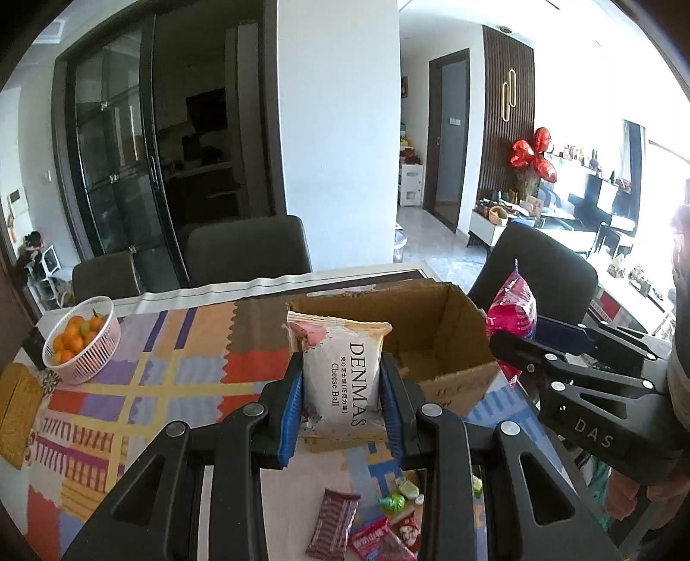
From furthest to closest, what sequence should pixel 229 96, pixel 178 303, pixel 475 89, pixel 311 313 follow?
pixel 475 89, pixel 229 96, pixel 178 303, pixel 311 313

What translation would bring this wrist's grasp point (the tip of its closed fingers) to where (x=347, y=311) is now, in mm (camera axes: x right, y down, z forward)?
(7, -11, 220)

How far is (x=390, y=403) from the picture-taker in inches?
3.39

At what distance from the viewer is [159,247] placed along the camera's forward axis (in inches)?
55.93

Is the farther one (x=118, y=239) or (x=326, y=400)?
(x=118, y=239)

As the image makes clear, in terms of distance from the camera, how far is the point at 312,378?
100mm

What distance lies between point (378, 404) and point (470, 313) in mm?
273

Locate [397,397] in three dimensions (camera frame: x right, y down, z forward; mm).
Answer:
(19, 35, 84)

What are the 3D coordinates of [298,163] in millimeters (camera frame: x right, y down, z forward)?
(-214, -641, 1188)

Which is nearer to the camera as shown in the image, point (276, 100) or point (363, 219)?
point (276, 100)

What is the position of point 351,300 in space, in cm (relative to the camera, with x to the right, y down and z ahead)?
(1.3, 0.9, 34.2)

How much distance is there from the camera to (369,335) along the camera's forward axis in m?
0.11

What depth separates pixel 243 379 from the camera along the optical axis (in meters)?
0.41

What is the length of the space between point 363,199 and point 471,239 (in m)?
1.61

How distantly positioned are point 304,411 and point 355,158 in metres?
1.34

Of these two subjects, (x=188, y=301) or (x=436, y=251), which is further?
(x=436, y=251)

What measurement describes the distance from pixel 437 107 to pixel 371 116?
7.923 feet

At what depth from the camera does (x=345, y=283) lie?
63.9cm

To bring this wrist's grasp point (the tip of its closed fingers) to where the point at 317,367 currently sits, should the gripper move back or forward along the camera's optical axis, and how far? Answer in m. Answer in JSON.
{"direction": "back", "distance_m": 0.029}

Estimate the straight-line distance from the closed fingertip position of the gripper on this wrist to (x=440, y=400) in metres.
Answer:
0.19

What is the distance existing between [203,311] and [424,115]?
11.825ft

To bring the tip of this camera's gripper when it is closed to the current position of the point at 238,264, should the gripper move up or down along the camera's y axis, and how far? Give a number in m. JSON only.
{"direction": "up", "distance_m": 0.119}

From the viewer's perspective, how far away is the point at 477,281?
0.82m

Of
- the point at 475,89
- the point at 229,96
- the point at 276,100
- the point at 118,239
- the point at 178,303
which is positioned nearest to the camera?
the point at 178,303

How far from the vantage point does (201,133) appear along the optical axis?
2684 millimetres

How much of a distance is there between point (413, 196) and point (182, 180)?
3.13 metres

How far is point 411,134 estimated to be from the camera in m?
3.31
